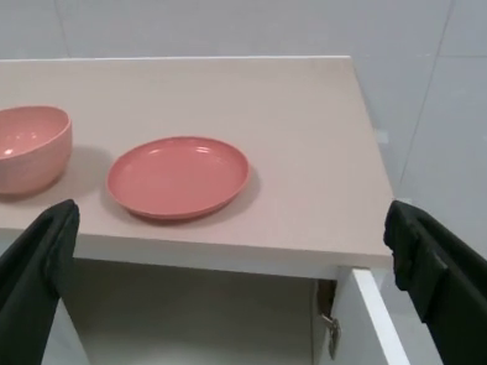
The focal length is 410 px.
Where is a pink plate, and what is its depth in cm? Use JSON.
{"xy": [179, 175], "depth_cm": 51.2}
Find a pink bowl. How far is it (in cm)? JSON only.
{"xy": [20, 168], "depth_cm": 44.5}
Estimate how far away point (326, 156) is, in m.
0.519
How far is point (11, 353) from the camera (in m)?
0.081
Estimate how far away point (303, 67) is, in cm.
76.0
